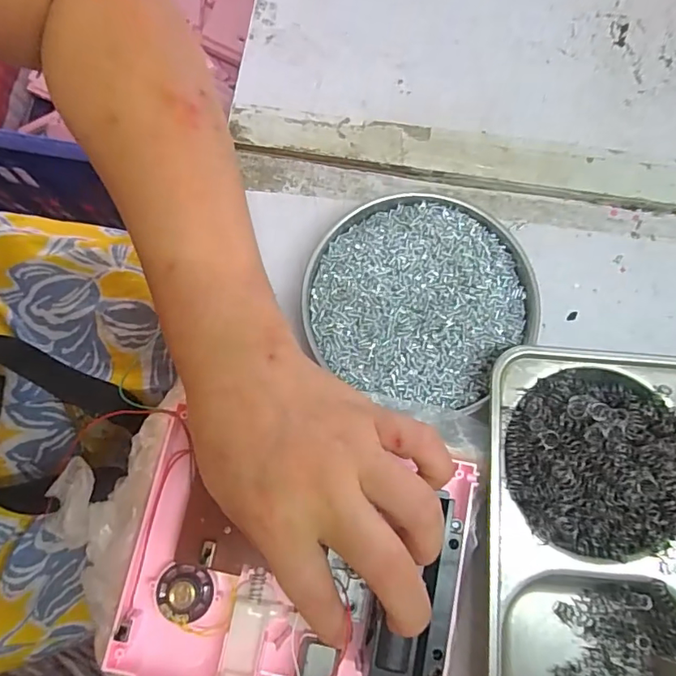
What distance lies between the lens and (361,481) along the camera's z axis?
21.3 cm

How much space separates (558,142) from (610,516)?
23.2 centimetres

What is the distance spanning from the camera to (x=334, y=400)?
239mm

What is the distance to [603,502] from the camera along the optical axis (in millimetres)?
258

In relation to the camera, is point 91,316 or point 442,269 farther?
point 91,316

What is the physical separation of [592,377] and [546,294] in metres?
0.07

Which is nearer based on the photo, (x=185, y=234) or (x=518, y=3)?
(x=185, y=234)

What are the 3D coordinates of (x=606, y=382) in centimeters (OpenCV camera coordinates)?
(14.9, 2.5, 28.8)

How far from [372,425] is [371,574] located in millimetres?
61

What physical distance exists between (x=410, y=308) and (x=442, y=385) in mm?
49

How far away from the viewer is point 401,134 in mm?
341

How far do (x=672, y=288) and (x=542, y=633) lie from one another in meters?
0.22

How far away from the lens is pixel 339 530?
0.20 metres

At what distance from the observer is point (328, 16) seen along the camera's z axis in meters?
0.36

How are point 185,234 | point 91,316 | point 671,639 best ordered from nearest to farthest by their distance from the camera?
point 185,234
point 671,639
point 91,316

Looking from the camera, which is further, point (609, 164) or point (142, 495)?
point (609, 164)

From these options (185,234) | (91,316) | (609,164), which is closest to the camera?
(185,234)

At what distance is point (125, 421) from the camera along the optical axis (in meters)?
0.40

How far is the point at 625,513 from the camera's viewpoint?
0.842ft

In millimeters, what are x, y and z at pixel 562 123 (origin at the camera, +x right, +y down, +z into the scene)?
(148, -141, 341)

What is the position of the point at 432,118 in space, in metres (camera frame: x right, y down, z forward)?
(0.063, -0.145, 0.343)

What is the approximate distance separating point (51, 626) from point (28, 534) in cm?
7.2

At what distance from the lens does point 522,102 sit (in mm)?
346
